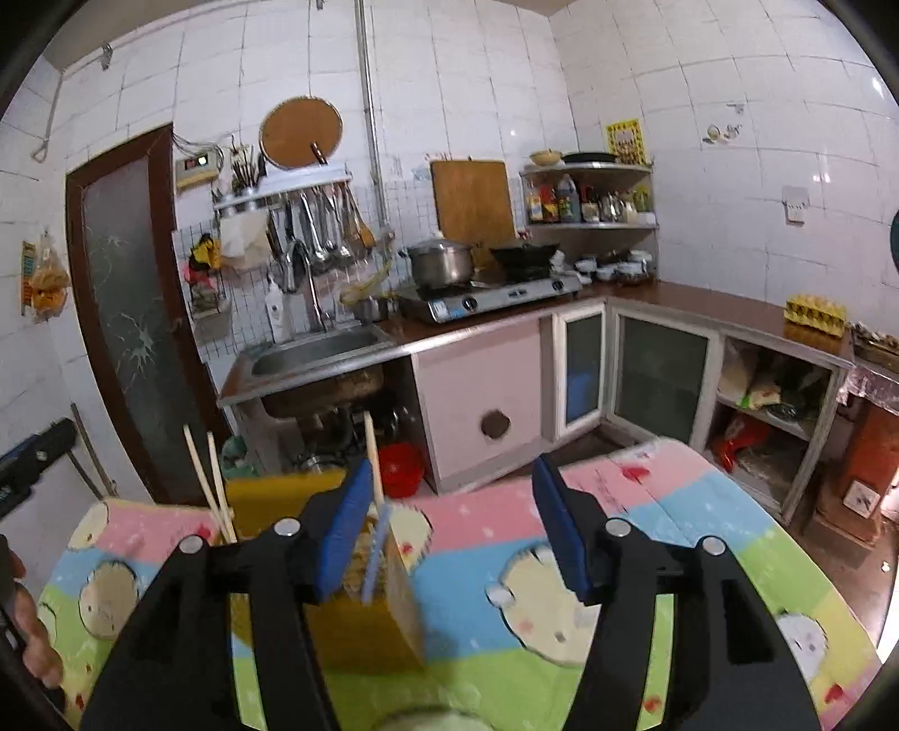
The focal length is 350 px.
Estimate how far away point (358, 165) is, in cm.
130.8
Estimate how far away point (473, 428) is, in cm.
133.1
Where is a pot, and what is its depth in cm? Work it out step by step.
Position in the image: (441, 262)
Endpoints: (411, 269), (471, 256)
Size in pixels = √((471 − 411)² + (269 − 256)²) = 61 px
Actual size ≈ 22.8 cm
Depth = focal length × actual size ÷ size in pixels = 350 × 22.8 ÷ 61 = 130.8 cm
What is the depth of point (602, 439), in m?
1.618
